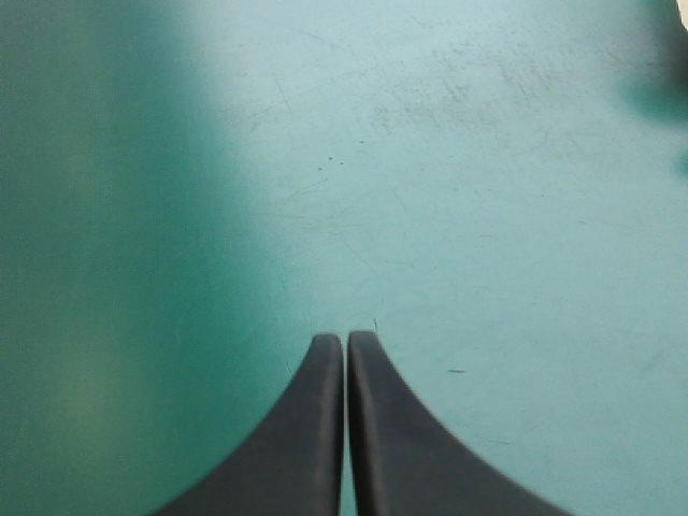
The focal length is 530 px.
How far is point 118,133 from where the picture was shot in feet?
1.449

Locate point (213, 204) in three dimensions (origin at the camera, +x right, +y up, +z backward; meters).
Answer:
(-0.089, 0.019, -0.377)

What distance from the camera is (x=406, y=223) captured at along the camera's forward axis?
0.351m

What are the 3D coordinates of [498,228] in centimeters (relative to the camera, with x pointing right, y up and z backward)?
(10.1, 0.2, -34.1)

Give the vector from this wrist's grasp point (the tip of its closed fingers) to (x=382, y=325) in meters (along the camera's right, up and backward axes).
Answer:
(0.022, -0.022, -0.181)

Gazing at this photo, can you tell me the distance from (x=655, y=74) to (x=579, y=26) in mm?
92

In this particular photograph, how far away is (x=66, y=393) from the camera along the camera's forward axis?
289 millimetres

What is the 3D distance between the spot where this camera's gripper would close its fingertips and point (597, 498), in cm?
18.0

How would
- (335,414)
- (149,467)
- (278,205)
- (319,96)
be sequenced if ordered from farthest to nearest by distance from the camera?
1. (319,96)
2. (278,205)
3. (149,467)
4. (335,414)

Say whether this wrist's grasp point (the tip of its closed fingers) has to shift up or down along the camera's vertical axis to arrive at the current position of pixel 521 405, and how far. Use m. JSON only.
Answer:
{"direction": "down", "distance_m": 0.055}

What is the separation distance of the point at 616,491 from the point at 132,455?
0.225 metres

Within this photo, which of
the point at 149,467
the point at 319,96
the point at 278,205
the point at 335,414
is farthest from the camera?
the point at 319,96

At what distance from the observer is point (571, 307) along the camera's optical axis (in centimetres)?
29.8

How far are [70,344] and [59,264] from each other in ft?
0.217

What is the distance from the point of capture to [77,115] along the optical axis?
18.22 inches

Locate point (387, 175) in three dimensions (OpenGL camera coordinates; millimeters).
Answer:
(34, 40, -382)

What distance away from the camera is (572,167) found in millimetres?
372

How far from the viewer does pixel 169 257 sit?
34.7cm

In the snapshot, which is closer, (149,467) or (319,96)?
(149,467)

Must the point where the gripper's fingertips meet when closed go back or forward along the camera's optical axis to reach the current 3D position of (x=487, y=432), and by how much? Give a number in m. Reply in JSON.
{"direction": "forward", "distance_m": 0.137}

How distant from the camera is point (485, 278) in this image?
1.036ft

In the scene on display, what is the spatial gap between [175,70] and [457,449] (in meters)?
0.494

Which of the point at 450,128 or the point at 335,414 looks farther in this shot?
the point at 450,128

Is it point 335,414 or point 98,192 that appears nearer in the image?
point 335,414

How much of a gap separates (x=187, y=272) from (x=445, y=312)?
162mm

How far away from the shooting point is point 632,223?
0.334 meters
